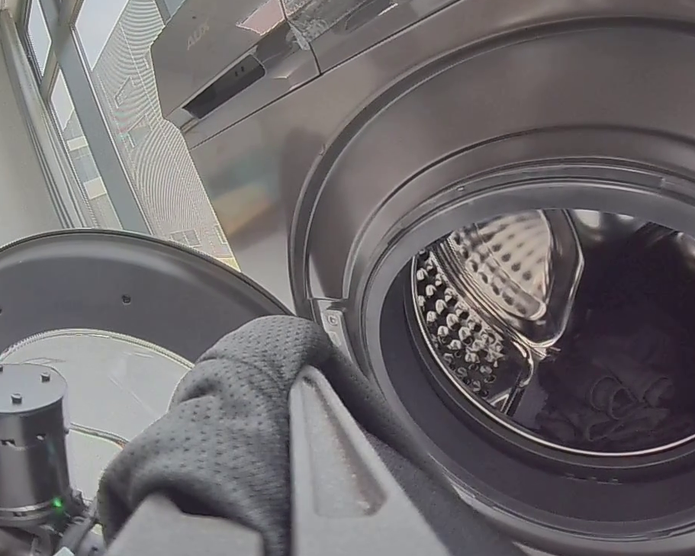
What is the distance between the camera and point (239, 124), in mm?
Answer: 287
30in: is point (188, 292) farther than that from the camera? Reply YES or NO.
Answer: NO
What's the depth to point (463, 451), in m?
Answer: 0.378
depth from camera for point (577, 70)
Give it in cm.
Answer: 14.6
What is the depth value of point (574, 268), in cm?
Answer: 48.3
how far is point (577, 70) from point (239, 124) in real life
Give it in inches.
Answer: 9.3
